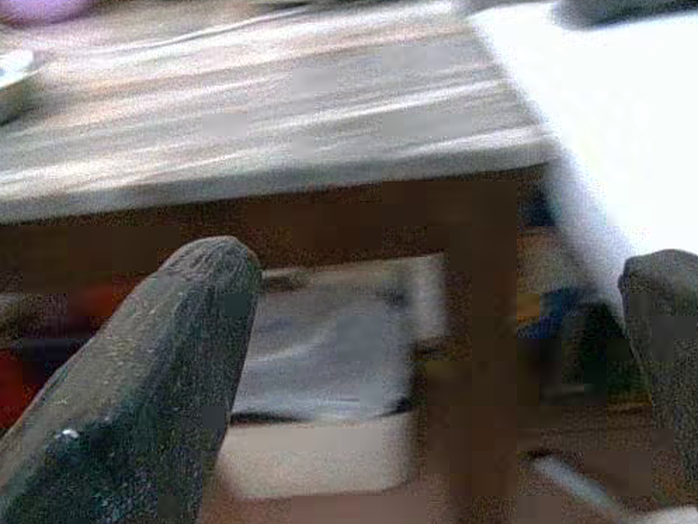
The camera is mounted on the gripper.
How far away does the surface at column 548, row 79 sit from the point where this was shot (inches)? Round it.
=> Close to 16 in.
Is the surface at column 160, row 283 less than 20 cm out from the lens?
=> yes
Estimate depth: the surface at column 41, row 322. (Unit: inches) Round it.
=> Depth: 42 in.
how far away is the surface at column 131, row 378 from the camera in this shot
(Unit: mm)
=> Maybe 64 mm.
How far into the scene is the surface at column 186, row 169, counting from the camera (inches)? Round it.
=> 13 in or so.
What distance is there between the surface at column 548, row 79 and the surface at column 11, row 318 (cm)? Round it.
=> 100 cm or so.
